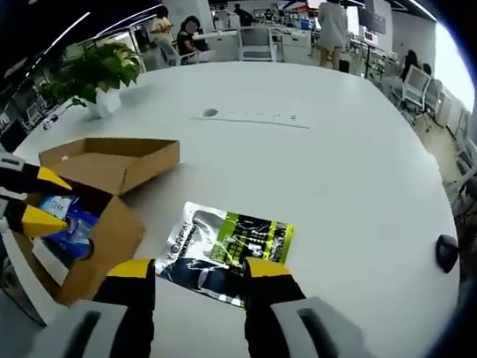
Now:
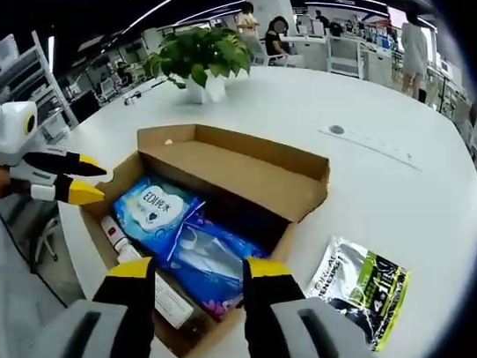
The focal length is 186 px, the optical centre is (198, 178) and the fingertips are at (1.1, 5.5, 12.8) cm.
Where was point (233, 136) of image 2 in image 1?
[111, 141]
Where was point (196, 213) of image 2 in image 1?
[73, 206]
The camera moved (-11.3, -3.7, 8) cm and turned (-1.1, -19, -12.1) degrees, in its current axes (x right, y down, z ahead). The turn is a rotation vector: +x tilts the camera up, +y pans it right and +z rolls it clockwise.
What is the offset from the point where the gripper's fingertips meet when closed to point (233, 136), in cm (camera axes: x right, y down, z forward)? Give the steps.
In image 1: (111, 141)
Lens distortion: too large to triangulate
Estimated depth ≈ 35.0 cm
Right of the camera ≈ 6.9 cm
Down from the camera ≈ -8.2 cm
From the fingertips = (right, down, depth) − fingertips = (6.9, -8.2, 35.0) − (1.1, 5.5, 12.8) = (5.8, -13.7, 22.2) cm
Would the fingertips close on that exact spot? no
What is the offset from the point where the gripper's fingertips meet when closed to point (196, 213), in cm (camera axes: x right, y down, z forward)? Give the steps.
In image 1: (73, 206)
Lens distortion: too large to triangulate
Estimated depth ≈ 23.1 cm
Right of the camera = (x − centre x) × depth ÷ focal length = (196 − 198) × 23.1 ÷ 186 = -0.2 cm
Down from the camera = (y − centre y) × depth ÷ focal length = (213 − 178) × 23.1 ÷ 186 = 4.3 cm
From the fingertips = (right, down, depth) − fingertips = (-0.2, 4.3, 23.1) − (1.1, 5.5, 12.8) = (-1.3, -1.2, 10.3) cm
Would the fingertips close on that exact spot? no
